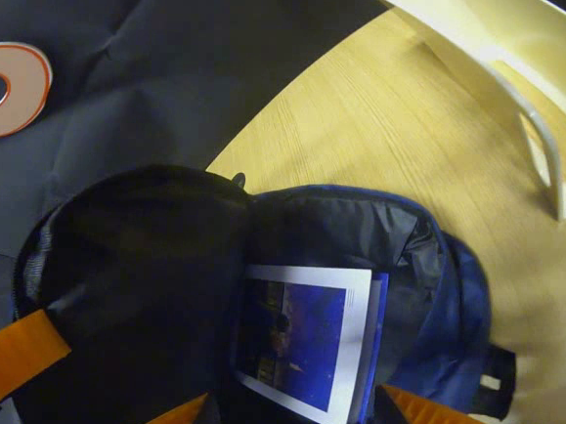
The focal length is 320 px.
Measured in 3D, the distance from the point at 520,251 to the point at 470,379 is 117 mm.
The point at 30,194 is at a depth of 490 mm.
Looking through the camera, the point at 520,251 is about 192 mm away.
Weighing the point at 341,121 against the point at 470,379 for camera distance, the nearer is the point at 470,379.
